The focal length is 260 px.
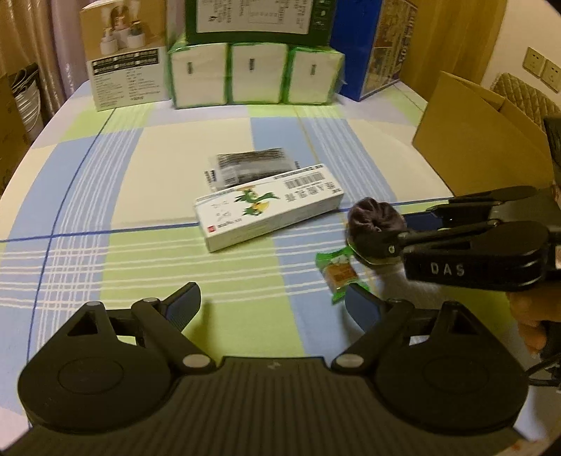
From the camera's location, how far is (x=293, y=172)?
0.234 meters

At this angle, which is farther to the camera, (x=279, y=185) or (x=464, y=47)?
(x=464, y=47)

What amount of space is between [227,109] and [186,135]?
8.3 cm

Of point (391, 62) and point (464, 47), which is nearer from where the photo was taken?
point (391, 62)

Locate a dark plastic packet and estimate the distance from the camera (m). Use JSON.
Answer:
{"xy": [251, 168], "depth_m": 0.237}

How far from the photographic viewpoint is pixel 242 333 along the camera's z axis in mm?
167

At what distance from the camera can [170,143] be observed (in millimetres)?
291

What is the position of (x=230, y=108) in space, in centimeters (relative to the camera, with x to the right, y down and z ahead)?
(-6.4, -16.8, 35.5)

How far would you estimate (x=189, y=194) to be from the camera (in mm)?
243

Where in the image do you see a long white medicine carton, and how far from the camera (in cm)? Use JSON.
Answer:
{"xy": [270, 207], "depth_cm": 20.9}

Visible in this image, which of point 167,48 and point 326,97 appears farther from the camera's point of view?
point 326,97

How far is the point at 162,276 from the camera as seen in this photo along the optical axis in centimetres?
18.7

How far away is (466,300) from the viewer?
194 millimetres

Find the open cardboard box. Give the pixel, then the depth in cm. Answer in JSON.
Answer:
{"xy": [473, 140], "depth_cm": 23.7}

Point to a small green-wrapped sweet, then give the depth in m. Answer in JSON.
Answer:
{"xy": [336, 272], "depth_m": 0.194}

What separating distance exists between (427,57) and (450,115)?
1.685ft

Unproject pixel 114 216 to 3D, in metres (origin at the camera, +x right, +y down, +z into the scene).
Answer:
(-0.150, -0.006, 0.216)

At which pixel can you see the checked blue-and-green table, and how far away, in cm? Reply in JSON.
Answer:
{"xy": [105, 182], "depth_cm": 24.0}

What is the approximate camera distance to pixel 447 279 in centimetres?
10.6

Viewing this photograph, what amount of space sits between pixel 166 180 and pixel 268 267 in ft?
0.458

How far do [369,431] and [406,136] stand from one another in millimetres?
424

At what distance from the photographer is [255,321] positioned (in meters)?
0.174
